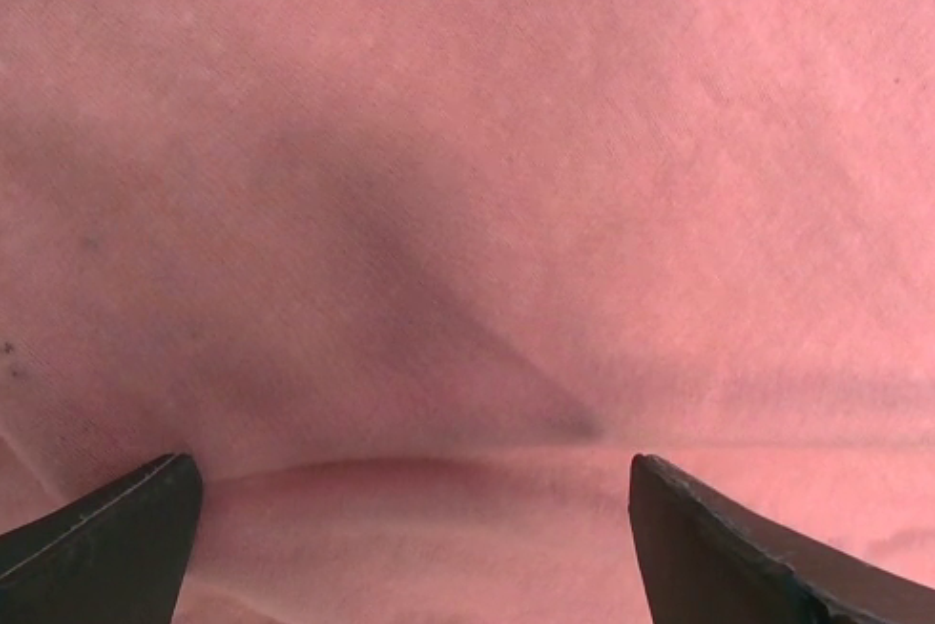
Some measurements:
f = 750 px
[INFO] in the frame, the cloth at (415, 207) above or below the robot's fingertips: above
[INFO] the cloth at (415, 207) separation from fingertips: 5 centimeters
